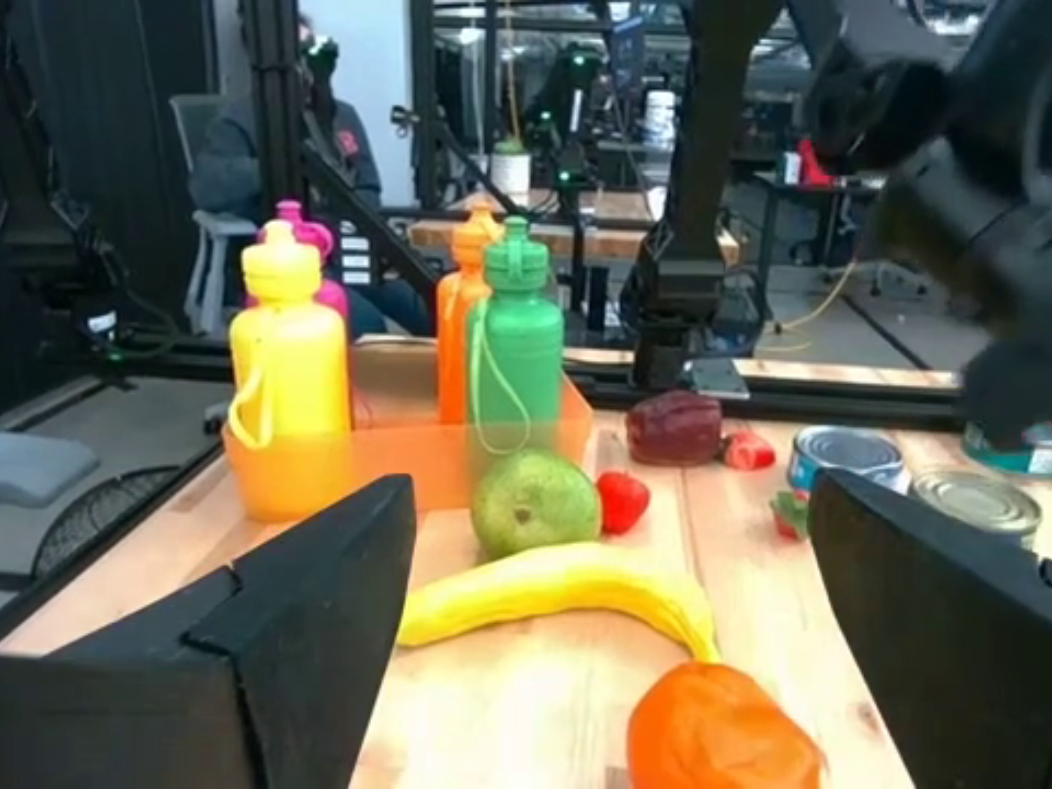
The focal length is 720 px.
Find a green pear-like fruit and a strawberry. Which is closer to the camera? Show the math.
Green pear-like fruit: at (538, 507), depth ~ 42.1 cm
Strawberry: at (625, 494), depth ~ 49.0 cm
Comparison: 42.1 < 49.0
Closer: green pear-like fruit
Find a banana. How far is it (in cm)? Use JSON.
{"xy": [553, 579], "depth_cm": 39.6}
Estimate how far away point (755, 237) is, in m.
4.324
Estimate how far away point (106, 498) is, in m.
1.051
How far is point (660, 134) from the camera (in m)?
2.707
